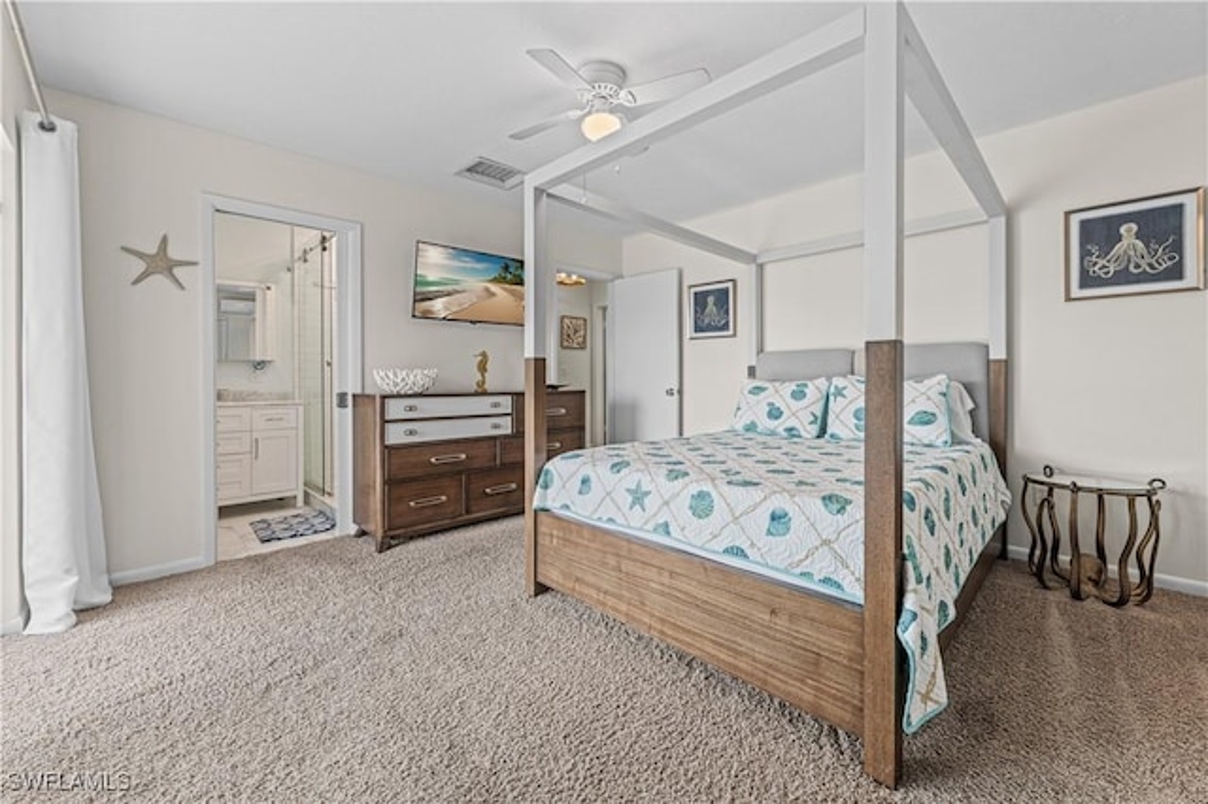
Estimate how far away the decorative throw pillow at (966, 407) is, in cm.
290.8
